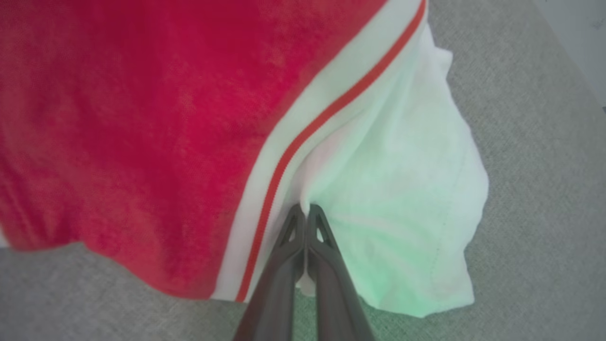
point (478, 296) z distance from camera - 113 mm
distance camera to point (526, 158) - 125 mm
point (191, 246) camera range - 86 mm
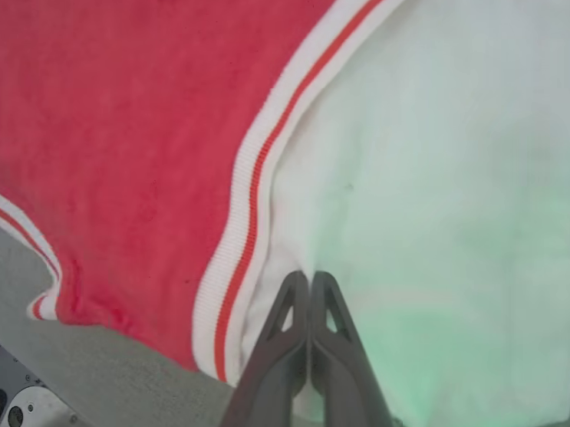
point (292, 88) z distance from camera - 129 mm
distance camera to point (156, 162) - 154 mm
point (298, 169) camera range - 127 mm
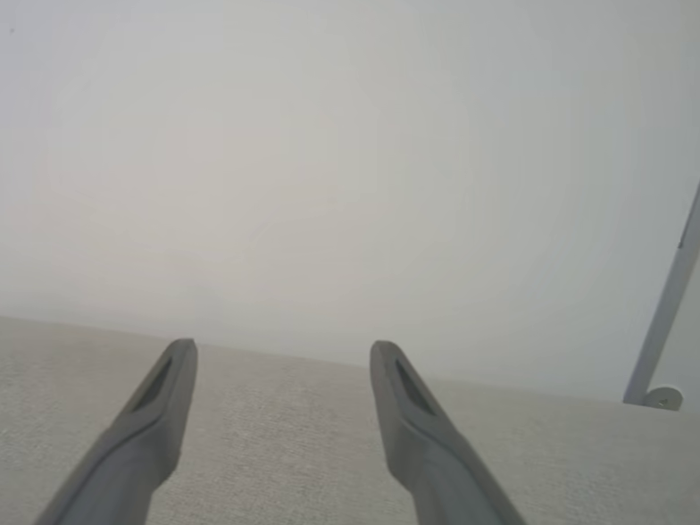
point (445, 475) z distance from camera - 72 mm
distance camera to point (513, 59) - 476 mm
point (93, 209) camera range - 564 mm
